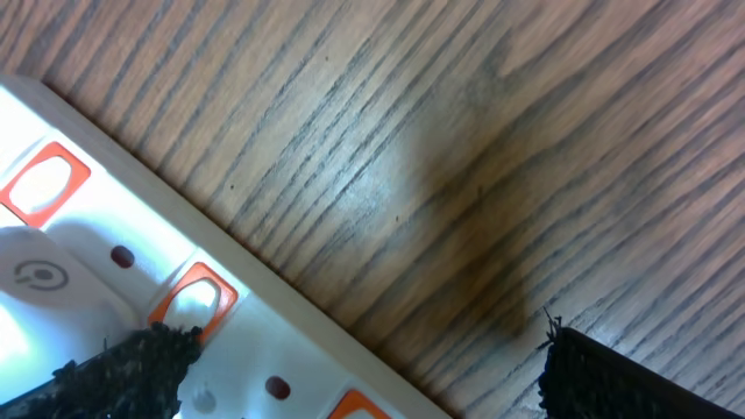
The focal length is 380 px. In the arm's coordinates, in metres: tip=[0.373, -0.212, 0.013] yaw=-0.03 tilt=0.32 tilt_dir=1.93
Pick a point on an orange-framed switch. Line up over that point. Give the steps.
Orange-framed switch: at (37, 215)
Spot straight below the gripper: (378, 309)
Offset right in the picture ≈ -0.091 m
Offset up in the picture ≈ 0.031 m
Picture right, in the arm's axes = (cos(yaw), sin(yaw)) = (cos(-0.03), sin(-0.03)) = (1.000, -0.030)
Picture up, in the arm's axes = (-sin(yaw), cos(yaw)) = (0.030, 1.000)
Move = offset right × picture right + offset up × picture up = -0.091 × (1.000, -0.030) + 0.031 × (0.030, 1.000) = (-0.090, 0.034) m
Target = tip + move = (0.373, -0.212) + (-0.090, 0.034) = (0.283, -0.178) m
Distance to move = √((-0.090)² + 0.034²) = 0.096 m
Already lined up (within 0.02 m)? 0.096 ≥ 0.02, so no
